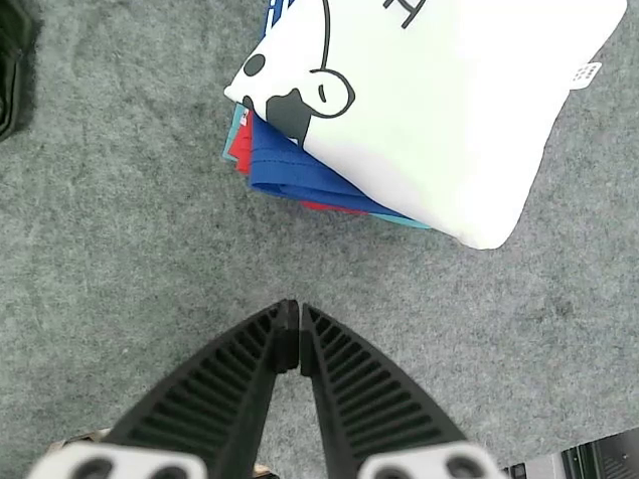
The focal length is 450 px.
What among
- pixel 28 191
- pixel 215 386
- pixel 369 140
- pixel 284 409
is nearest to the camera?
pixel 215 386

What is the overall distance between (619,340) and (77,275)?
0.358 m

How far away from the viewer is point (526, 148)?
0.666 ft

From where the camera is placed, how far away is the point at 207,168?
0.856 ft

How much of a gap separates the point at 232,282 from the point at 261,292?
0.018 metres

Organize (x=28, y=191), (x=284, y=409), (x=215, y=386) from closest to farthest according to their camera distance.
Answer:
(x=215, y=386) → (x=28, y=191) → (x=284, y=409)

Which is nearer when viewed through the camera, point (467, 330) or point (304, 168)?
point (304, 168)

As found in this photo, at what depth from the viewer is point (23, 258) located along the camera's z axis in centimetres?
24.7

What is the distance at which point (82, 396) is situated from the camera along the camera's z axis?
0.257 m

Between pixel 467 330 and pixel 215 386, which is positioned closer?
pixel 215 386

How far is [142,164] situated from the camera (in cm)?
25.5

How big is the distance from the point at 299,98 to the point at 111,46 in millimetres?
120

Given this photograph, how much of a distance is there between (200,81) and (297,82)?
0.080 meters

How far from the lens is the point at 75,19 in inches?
9.58

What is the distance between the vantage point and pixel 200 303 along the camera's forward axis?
26.6 centimetres

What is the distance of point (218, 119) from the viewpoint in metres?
0.260

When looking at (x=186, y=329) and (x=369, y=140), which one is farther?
(x=186, y=329)

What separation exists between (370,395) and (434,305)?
0.209 metres

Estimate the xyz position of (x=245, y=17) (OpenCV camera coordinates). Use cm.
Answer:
(-4.2, -12.5, 25.9)

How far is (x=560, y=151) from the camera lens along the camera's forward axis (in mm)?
302

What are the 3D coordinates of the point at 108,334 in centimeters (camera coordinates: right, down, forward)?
(-11.8, 5.3, 25.8)

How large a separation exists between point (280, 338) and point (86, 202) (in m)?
0.181

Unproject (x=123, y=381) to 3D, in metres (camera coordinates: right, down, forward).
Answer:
(-0.111, 0.081, 0.261)
